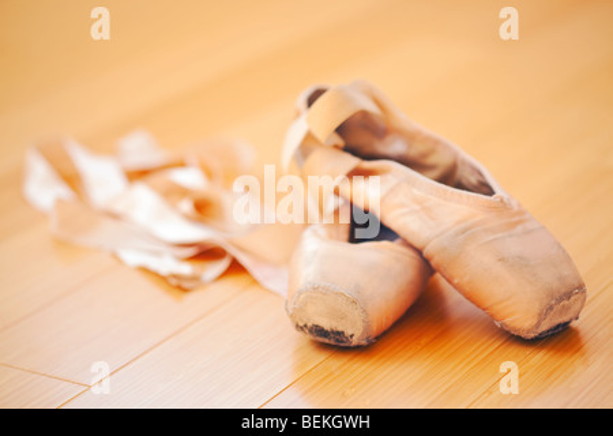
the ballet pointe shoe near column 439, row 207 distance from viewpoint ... 58.2 centimetres
